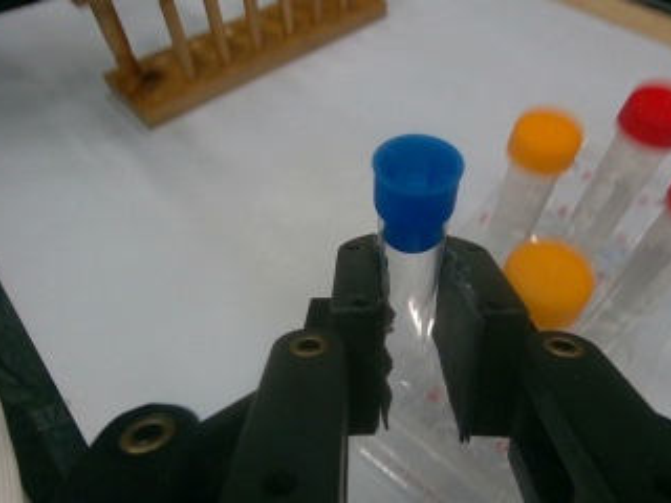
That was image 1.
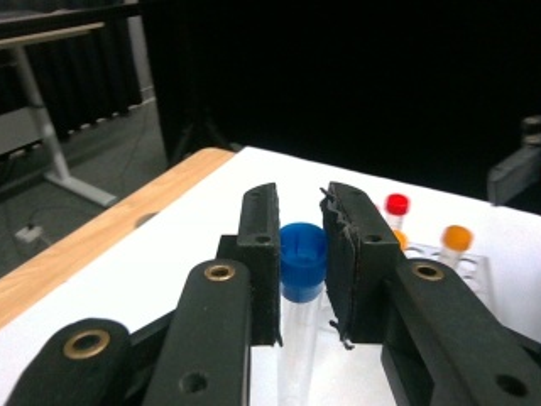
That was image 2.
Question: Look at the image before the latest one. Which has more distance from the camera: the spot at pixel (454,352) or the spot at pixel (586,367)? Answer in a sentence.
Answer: Between the spot at pixel (586,367) and the spot at pixel (454,352), the one lying at greater depth is the spot at pixel (454,352).

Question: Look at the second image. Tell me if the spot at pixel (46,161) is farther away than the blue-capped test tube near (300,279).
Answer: yes

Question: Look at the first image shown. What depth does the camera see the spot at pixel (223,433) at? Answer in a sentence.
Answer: Looking through the camera, the spot at pixel (223,433) is about 66 millimeters away.

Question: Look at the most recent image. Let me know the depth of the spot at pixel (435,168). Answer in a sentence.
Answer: The estimated depth of the spot at pixel (435,168) from the camera is 1101 millimeters.

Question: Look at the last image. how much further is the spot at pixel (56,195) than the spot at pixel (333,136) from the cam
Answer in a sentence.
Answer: Measured from the camera, the spot at pixel (56,195) sits behind the spot at pixel (333,136) by 455 millimeters.

